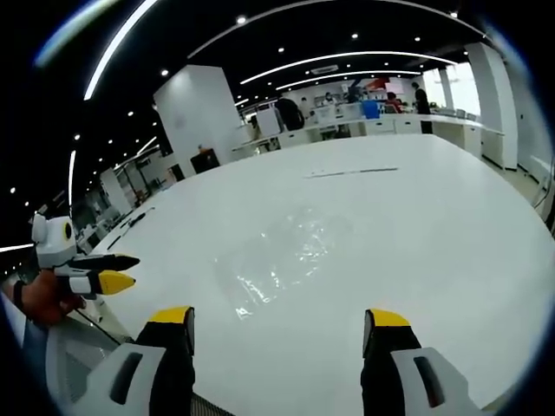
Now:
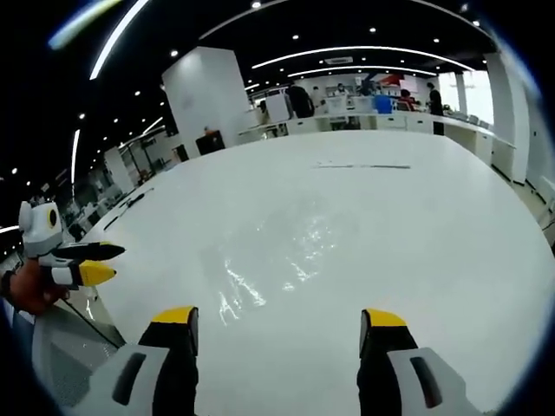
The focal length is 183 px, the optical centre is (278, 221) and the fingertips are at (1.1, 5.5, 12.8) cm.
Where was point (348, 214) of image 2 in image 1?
[342, 218]
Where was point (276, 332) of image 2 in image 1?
[282, 329]
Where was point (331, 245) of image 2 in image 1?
[329, 249]
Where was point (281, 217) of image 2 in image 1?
[279, 226]
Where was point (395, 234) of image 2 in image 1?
[388, 232]
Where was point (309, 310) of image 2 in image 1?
[311, 308]
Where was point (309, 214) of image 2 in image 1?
[306, 222]
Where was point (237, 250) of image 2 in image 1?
[241, 260]
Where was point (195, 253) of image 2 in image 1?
[202, 265]
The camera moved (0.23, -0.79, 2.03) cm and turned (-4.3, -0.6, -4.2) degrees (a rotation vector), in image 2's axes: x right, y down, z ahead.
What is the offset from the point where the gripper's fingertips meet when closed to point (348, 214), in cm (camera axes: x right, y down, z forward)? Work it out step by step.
In image 1: (342, 218)
Lens distortion: small
Corrected for the turn = (342, 218) rotated by (4.3, 0.6, 4.2) degrees = (345, 209)
Parallax in y = 209 − 214 = -5 px, too small to triangulate
Estimated depth ≈ 29.9 cm
Right of the camera ≈ 12.0 cm
Down from the camera ≈ -1.3 cm
From the fingertips = (right, down, depth) − fingertips = (12.0, -1.3, 29.9) − (1.1, 5.5, 12.8) = (10.9, -6.8, 17.1) cm
Is that point where the fingertips would close? no
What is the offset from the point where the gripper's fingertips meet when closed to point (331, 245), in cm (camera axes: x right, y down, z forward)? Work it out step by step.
In image 1: (329, 249)
Lens distortion: small
Corrected for the turn = (329, 249) rotated by (4.3, 0.6, 4.2) degrees = (329, 239)
Parallax in y = 239 − 245 = -6 px, too small to triangulate
Estimated depth ≈ 25.1 cm
Right of the camera ≈ 7.5 cm
Down from the camera ≈ 3.4 cm
From the fingertips = (right, down, depth) − fingertips = (7.5, 3.4, 25.1) − (1.1, 5.5, 12.8) = (6.4, -2.1, 12.3) cm
Is that point where the fingertips would close? no
